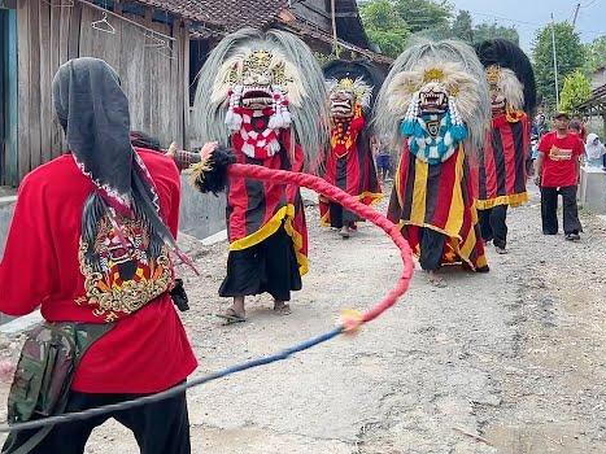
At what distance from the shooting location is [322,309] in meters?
7.01

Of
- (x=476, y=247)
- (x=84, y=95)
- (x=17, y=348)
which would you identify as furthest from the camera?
(x=476, y=247)

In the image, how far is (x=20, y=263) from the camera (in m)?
2.58

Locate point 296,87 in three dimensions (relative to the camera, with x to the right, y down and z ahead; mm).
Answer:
(-49, -1037, 6659)

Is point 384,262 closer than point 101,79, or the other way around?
point 101,79

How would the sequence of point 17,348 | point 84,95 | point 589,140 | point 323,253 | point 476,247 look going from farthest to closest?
point 589,140
point 323,253
point 476,247
point 17,348
point 84,95

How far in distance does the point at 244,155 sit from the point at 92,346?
4.07 metres

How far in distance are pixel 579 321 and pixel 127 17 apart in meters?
6.13

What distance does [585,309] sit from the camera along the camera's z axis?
721 cm

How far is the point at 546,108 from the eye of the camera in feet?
120

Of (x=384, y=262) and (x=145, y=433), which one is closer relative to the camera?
(x=145, y=433)

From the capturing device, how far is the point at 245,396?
4886mm

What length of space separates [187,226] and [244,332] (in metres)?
4.60

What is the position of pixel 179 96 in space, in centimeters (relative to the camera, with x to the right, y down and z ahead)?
(-162, -172, 1173)

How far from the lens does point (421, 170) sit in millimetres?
7929

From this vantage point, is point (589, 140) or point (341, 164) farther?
point (589, 140)

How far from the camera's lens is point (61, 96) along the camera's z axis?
8.62 feet

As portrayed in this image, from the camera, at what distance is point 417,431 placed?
4.40m

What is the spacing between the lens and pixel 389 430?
441cm

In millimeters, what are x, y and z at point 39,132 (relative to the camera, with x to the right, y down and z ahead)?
(-2567, -917, 8634)

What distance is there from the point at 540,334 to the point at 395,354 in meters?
1.26

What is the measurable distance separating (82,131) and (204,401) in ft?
8.36

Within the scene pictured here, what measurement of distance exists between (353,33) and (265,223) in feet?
58.9
